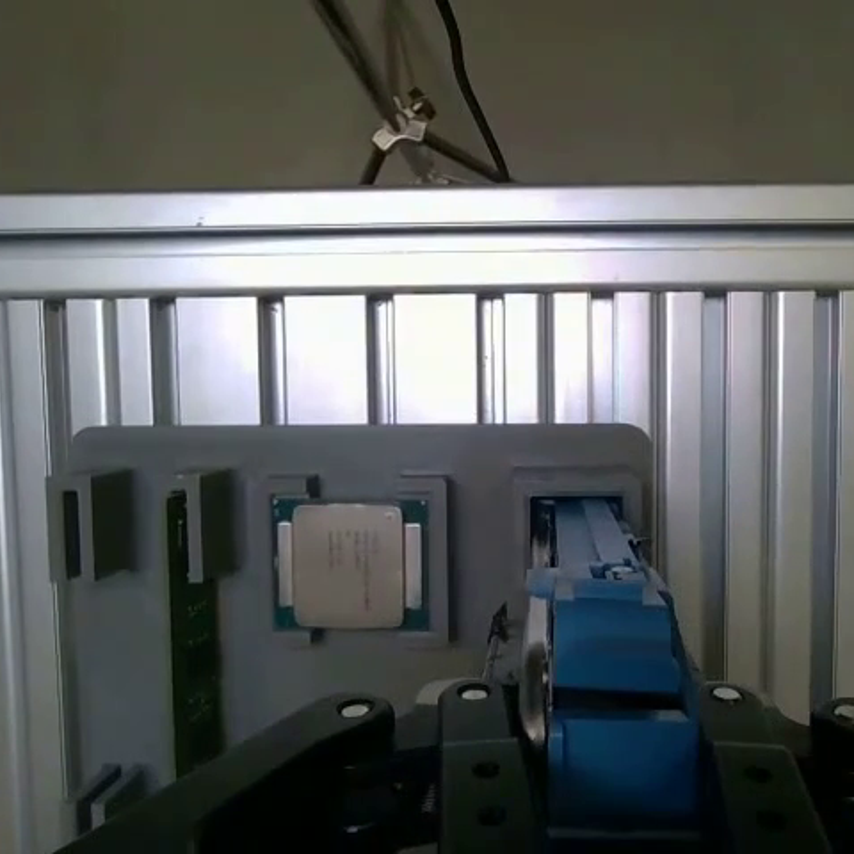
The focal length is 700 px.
For my lab report, what is the width of the small chip seen at [347, 547]? (in centimeters) Answer: 3.8 cm
Find the depth of the small chip seen at [347, 547]. (in centimeters) Answer: 23.1 cm
